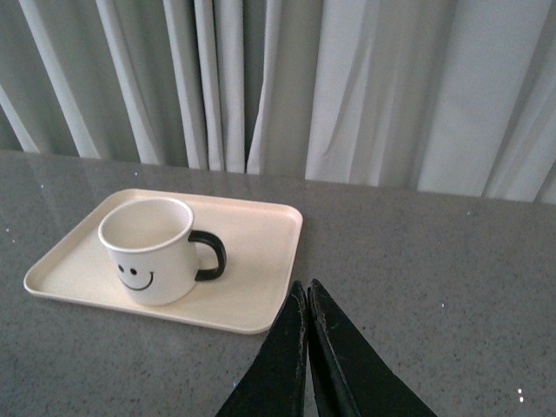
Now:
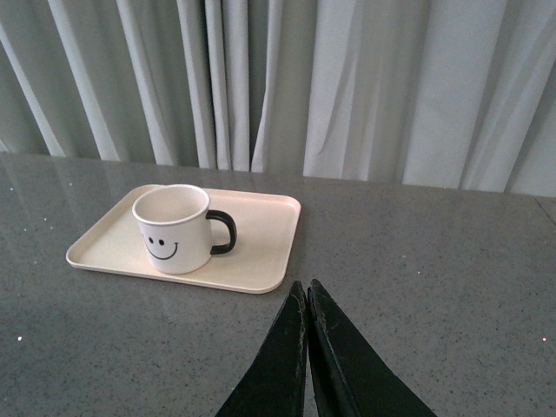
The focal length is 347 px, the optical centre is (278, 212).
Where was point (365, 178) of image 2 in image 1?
[375, 182]
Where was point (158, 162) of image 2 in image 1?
[142, 161]
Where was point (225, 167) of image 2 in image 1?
[217, 167]
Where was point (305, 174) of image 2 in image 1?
[307, 177]
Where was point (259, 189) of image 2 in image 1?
[255, 195]
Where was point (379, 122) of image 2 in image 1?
[394, 120]
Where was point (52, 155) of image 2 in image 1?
[24, 150]
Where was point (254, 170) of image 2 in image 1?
[249, 172]
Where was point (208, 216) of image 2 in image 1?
[191, 239]
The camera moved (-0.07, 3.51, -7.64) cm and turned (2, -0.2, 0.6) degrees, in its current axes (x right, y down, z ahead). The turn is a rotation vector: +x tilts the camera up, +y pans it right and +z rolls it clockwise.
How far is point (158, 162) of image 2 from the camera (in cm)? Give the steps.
In image 1: (142, 161)
Lens distortion: small
Corrected for the turn = (142, 161) rotated by (-2, 0.2, -0.6) degrees = (144, 175)
Parallax in x = 144 - 158 = -14 px
Pixels from centre = 144 - 278 = -134 px
Depth = (focal length * move right - pixels from centre * move ahead) / parallax = (347 * (-0.07) - (-134) * (-7.64)) / (-14) = (-24.29 - 1023.76) / (-14) = -1048.05 / (-14) = 74.9 cm
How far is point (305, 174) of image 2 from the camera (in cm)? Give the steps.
In image 1: (307, 177)
Lens distortion: small
Corrected for the turn = (307, 177) rotated by (-2, 0.2, -0.6) degrees = (308, 189)
Parallax in y = 189 - 174 = 15 px
Pixels from centre = 189 - 212 = -23 px
Depth = (focal length * move down - pixels from centre * move ahead) / parallax = (347 * 3.51 - (-23) * (-7.64)) / 15 = (1217.97 - 175.72) / 15 = 1042.25 / 15 = 69.5 cm
